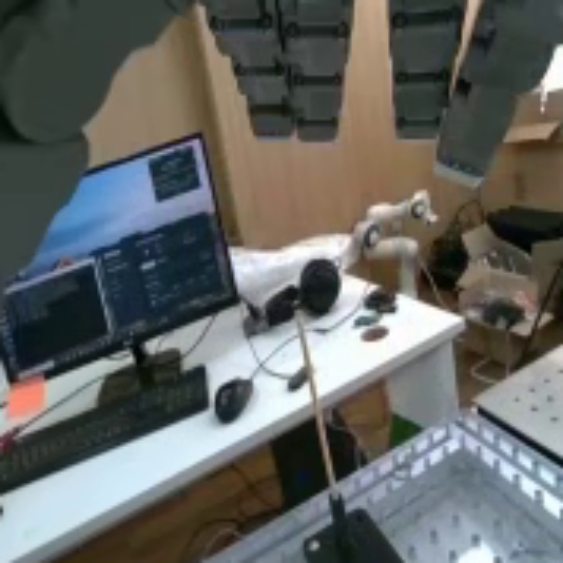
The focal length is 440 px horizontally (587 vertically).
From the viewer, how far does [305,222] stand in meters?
2.827

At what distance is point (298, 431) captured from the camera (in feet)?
4.044

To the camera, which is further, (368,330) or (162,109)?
(162,109)

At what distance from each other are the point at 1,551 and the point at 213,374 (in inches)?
18.17

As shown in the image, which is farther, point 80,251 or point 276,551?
point 80,251

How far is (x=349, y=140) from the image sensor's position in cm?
290.8

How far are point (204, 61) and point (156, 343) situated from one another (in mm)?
1749

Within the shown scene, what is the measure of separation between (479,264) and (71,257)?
89.48 inches

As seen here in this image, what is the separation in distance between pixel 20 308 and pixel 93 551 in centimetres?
126.0

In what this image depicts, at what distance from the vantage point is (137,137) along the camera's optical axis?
8.777 ft

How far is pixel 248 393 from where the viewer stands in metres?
0.840

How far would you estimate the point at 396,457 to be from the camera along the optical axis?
494 mm

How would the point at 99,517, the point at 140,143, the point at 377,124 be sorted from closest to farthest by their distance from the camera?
the point at 99,517, the point at 140,143, the point at 377,124

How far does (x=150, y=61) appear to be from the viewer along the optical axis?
265.1 centimetres

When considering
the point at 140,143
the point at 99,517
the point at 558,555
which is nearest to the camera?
the point at 558,555

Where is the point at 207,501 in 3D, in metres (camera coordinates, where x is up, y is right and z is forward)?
(-0.749, -0.336, 1.942)

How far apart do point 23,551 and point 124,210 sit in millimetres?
574

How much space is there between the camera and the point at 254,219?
8.861 ft

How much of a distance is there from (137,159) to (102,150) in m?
1.799

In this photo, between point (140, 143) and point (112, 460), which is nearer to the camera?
point (112, 460)

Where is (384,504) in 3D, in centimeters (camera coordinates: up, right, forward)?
(-17.3, 10.6, 44.0)

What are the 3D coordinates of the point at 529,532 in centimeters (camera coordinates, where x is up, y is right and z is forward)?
(-16.4, 21.4, 36.6)

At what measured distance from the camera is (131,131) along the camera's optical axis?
2.661m
